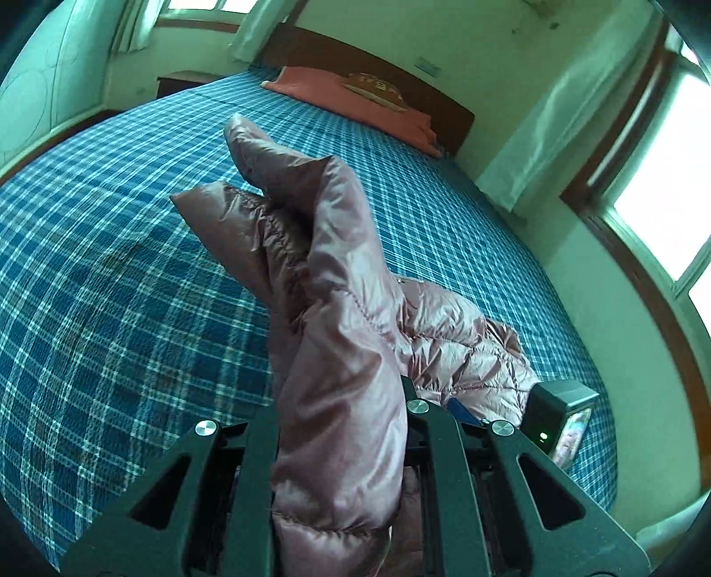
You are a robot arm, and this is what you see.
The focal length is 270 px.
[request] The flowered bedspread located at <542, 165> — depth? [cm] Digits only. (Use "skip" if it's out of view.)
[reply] skip
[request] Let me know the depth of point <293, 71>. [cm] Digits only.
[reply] 103.1
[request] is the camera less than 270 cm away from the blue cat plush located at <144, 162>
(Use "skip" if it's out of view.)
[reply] skip
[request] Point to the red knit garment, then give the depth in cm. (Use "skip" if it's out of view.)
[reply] skip
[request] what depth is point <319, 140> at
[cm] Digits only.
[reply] 66.7
